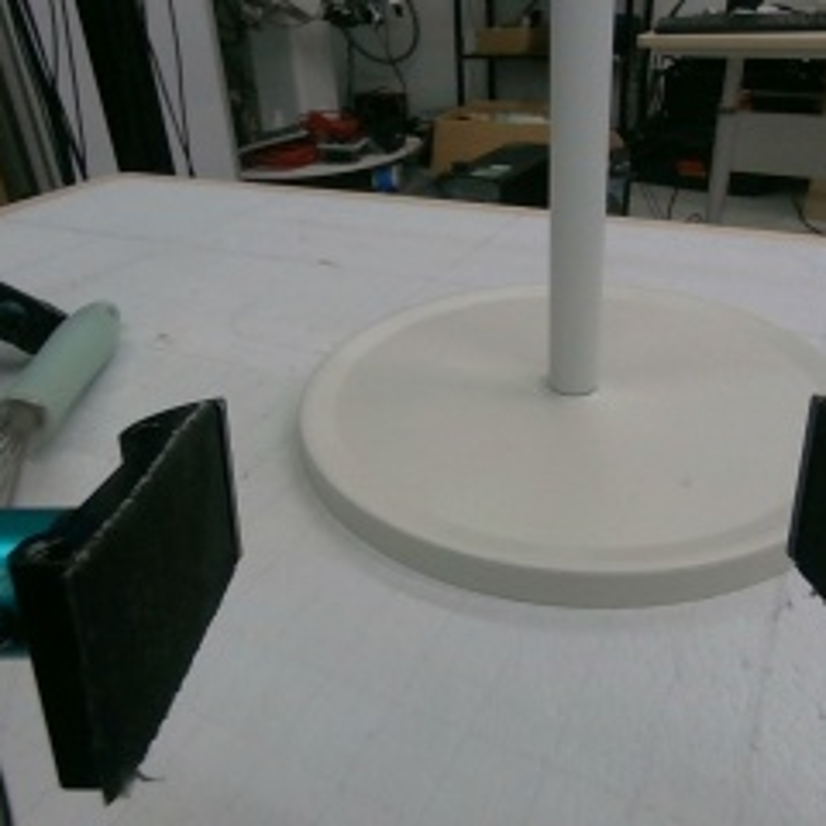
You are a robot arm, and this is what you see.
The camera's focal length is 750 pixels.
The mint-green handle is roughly 2.3 centimeters across.
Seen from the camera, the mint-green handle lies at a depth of 29.0 centimeters.
